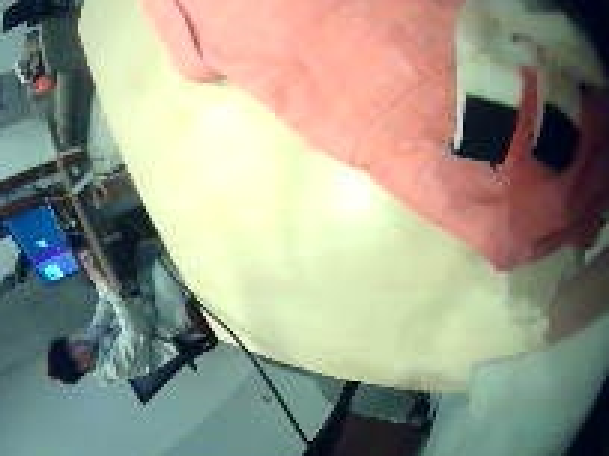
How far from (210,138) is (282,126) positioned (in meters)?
0.080

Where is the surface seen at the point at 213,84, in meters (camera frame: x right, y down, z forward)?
(-0.069, -0.122, 0.156)

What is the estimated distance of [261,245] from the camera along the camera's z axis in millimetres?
214

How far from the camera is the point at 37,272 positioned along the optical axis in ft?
2.873

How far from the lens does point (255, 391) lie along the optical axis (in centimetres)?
153.7

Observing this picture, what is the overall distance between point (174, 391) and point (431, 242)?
227.4 cm

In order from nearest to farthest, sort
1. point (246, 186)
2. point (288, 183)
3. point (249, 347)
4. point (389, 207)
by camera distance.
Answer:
point (389, 207) < point (288, 183) < point (246, 186) < point (249, 347)

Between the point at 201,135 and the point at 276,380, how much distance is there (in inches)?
78.13

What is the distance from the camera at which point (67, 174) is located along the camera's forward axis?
0.633 meters

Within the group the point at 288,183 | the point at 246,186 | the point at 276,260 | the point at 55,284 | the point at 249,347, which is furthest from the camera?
the point at 55,284

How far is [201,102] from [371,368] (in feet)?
1.007

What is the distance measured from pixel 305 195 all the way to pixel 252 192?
0.170 ft

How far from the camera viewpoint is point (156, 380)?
0.951 m

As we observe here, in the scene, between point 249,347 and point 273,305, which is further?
point 249,347

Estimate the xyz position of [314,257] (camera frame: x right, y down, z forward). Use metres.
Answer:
(0.009, 0.025, 0.188)

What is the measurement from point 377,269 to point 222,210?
15.6cm

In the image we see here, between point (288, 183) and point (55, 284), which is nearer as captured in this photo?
point (288, 183)

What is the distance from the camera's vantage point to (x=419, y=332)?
16.8cm

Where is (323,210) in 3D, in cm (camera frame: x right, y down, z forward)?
(1.4, -1.3, 16.5)

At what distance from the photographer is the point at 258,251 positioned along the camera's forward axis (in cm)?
22.1

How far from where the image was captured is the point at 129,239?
1441 mm

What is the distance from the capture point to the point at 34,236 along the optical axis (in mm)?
761

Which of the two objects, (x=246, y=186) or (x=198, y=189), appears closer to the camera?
(x=246, y=186)
